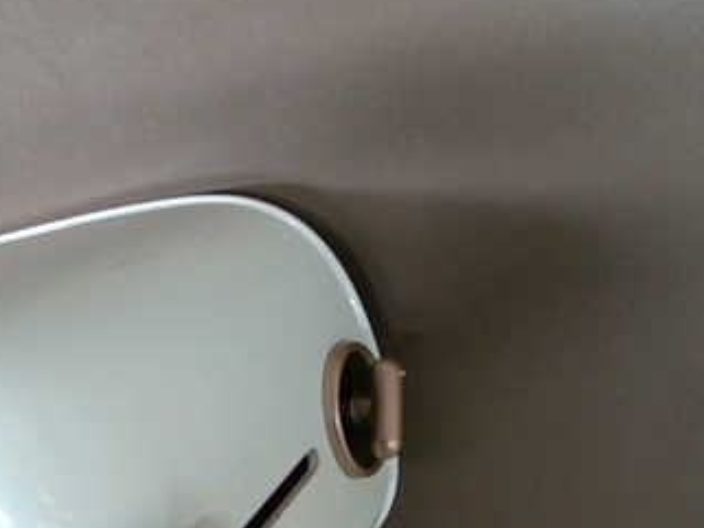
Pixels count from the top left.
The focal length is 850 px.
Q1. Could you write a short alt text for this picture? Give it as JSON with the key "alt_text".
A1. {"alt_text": "Part of a glossy pale grey object with a bronze-coloured knob and a dark slot, against a plain brownish-grey background"}

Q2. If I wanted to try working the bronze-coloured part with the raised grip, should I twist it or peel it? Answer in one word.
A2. Twist

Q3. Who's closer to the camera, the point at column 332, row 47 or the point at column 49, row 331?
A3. the point at column 49, row 331

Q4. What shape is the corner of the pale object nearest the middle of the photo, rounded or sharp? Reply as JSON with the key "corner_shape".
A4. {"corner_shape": "rounded"}

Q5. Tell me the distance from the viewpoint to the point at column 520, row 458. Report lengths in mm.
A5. 279 mm

